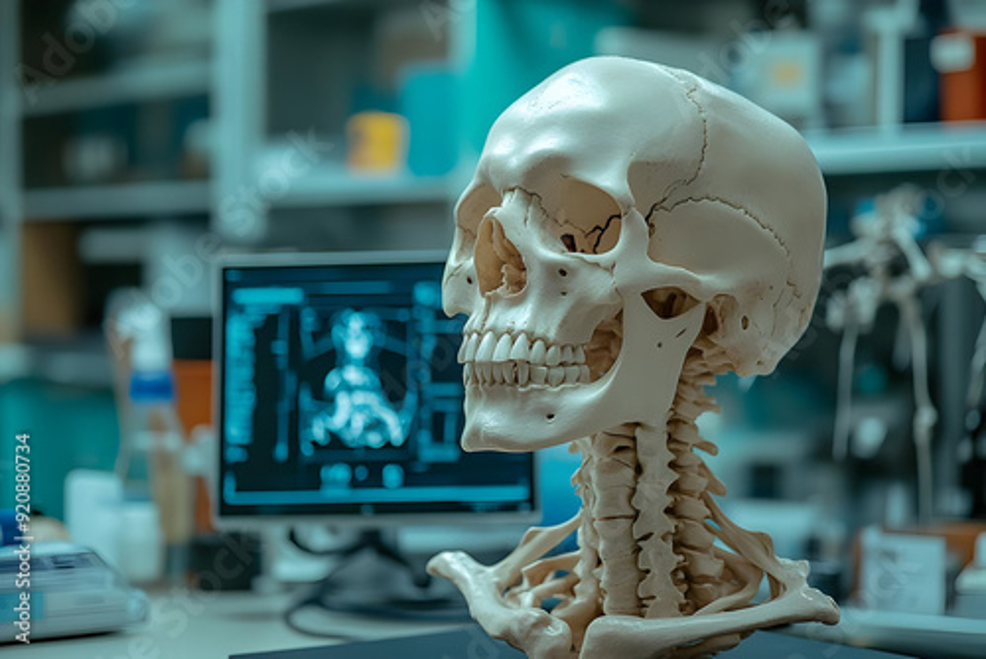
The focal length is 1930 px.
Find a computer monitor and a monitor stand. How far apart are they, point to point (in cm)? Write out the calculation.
Computer monitor: pixel (350, 395), depth: about 263.7 cm
Monitor stand: pixel (381, 583), depth: about 272.3 cm
Difference in the image plane: about 27.0 cm
Depth difference = 272.3 - 263.7 = 8.6 cm
Straight-line distance = sqrt(difference in the image plane^2 + depth difference^2) = sqrt(27.0^2 + 8.6^2) = 28.3 cm
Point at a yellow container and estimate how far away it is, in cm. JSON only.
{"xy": [377, 143], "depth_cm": 391.8}
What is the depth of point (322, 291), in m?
2.65
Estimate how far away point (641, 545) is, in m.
2.10
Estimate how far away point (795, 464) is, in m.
3.22
